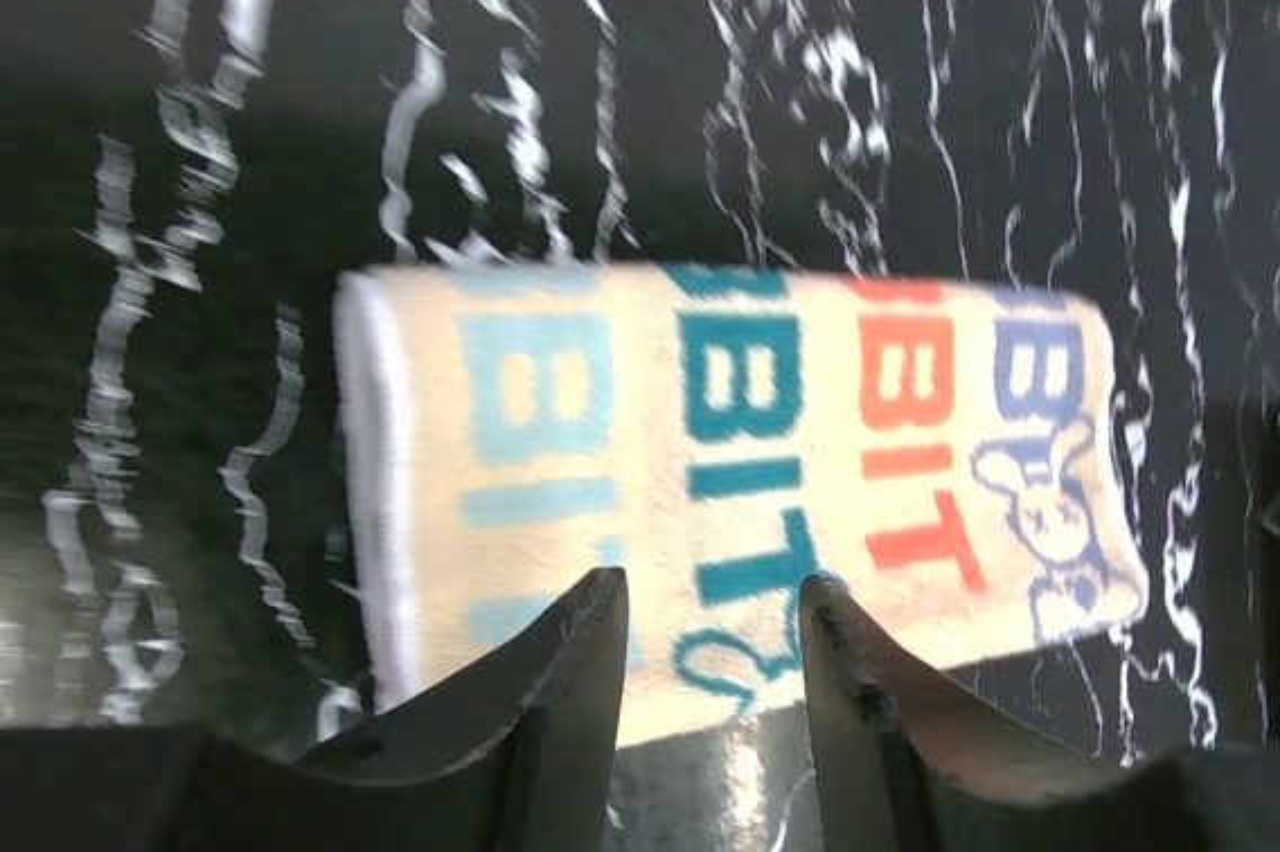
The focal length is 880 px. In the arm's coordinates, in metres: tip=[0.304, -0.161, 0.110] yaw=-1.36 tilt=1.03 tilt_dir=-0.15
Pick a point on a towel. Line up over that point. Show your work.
Towel: at (717, 433)
Going straight down, the gripper lands at: (524, 579)
Gap right in the image ~ 0.045 m
Gap up in the image ~ 0.039 m
Image right, in the arm's axes = (cos(yaw), sin(yaw)) = (cos(-1.36), sin(-1.36)) = (0.209, -0.978)
Image up, in the arm's axes = (-sin(yaw), cos(yaw)) = (0.978, 0.209)
Move = gap right * image right + gap up * image up = 0.045 * (0.209, -0.978) + 0.039 * (0.978, 0.209) = (0.048, -0.036) m
New position = tip + move = (0.304, -0.161) + (0.048, -0.036) = (0.352, -0.197) m
Length of the move = sqrt(0.048**2 + (-0.036)**2) = 0.060 m
Already lined up (within 0.02 m)? 0.060 >= 0.02, so no
